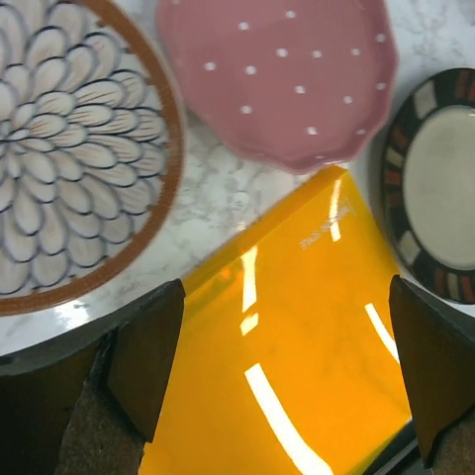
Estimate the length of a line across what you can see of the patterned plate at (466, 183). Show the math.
Physical size: about 22.1 cm
Edges: (466, 69), (466, 303)
Size in pixels = 303 - 69 = 234 px
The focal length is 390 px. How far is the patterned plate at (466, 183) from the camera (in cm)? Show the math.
Depth = focal length * physical size / size in pixels = 390 * 22.1 / 234 = 36.8 cm
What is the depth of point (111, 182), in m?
0.254
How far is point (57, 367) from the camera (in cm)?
6.9
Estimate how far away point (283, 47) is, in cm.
30.5
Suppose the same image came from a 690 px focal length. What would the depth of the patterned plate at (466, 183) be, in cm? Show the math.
Depth = focal length * physical size / size in pixels = 690 * 22.1 / 234 = 65.2 cm
